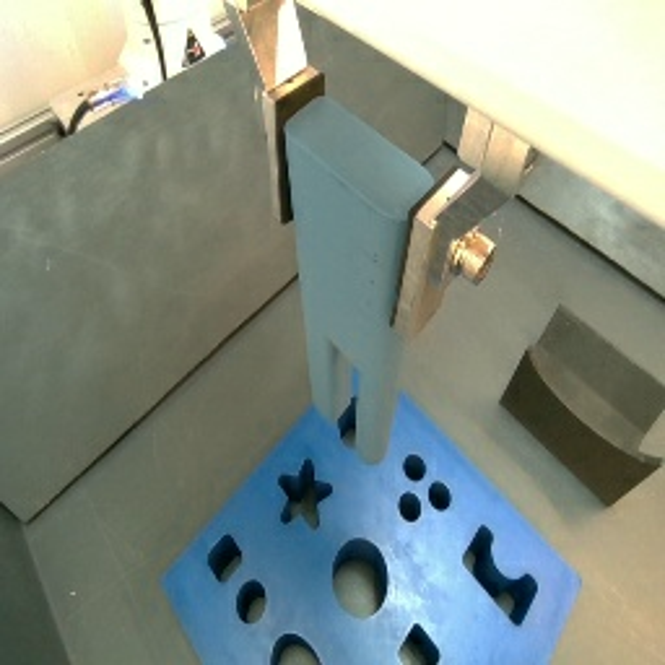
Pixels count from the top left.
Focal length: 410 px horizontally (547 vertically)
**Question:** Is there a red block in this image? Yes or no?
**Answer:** no

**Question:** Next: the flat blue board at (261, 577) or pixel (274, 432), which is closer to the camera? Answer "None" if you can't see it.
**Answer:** the flat blue board at (261, 577)

